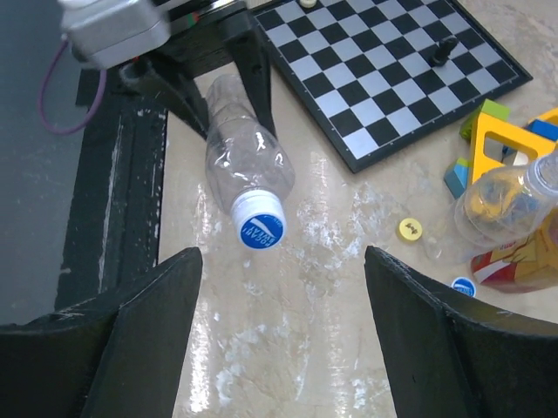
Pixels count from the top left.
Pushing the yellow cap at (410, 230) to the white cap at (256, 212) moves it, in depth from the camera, closer
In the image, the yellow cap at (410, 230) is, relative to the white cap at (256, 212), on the right.
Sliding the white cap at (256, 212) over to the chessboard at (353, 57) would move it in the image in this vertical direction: up.
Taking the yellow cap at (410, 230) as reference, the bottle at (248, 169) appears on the left side in the photo.
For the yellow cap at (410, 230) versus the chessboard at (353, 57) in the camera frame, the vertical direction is down.
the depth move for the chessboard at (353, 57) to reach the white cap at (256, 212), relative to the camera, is closer
